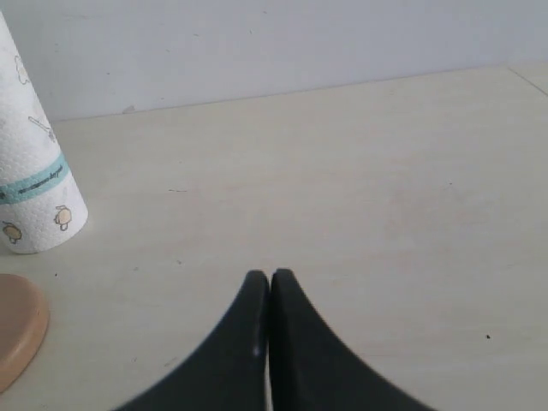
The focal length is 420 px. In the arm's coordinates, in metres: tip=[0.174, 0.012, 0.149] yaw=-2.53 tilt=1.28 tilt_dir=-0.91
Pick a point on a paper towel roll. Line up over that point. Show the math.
Paper towel roll: at (43, 207)
Spot straight below the gripper: below the picture
Gap right in the picture ≈ -0.234 m
Gap up in the picture ≈ 0.231 m
Picture right, in the arm's axes = (cos(yaw), sin(yaw)) = (cos(-2.53), sin(-2.53)) = (-0.819, -0.574)
Picture up, in the arm's axes = (-sin(yaw), cos(yaw)) = (0.574, -0.819)
Move = gap right × picture right + gap up × picture up = -0.234 × (-0.819, -0.574) + 0.231 × (0.574, -0.819) = (0.324, -0.055) m
Goal = tip + move = (0.174, 0.012) + (0.324, -0.055) = (0.498, -0.043) m
Length of the move = √(0.324² + (-0.055)²) = 0.329 m
Lined up before the move (within 0.02 m)? 0.329 ≥ 0.02, so no
